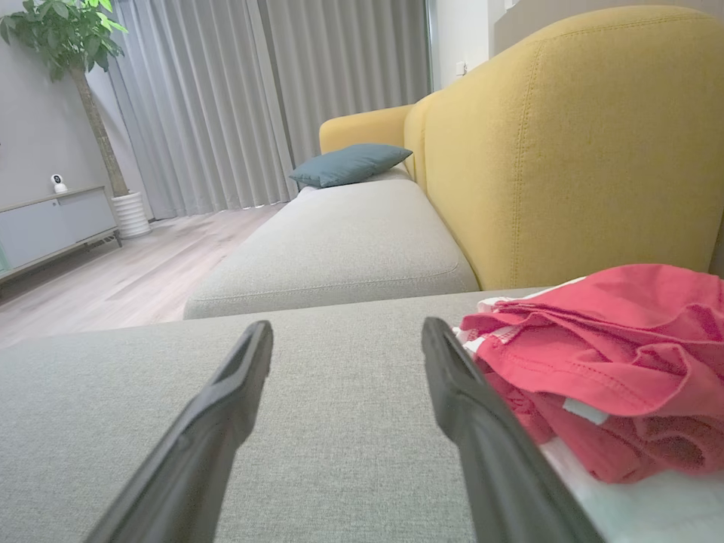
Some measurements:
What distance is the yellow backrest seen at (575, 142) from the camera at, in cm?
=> I'd estimate 49.5cm.
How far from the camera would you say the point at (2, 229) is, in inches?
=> It's roughly 78.4in from the lens.
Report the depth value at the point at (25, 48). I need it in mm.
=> 2640mm.
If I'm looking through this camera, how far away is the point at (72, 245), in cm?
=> Approximately 246.9cm.
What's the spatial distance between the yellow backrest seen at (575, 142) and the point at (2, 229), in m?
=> Roughly 2.775m in a straight line.
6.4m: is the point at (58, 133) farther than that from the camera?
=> no
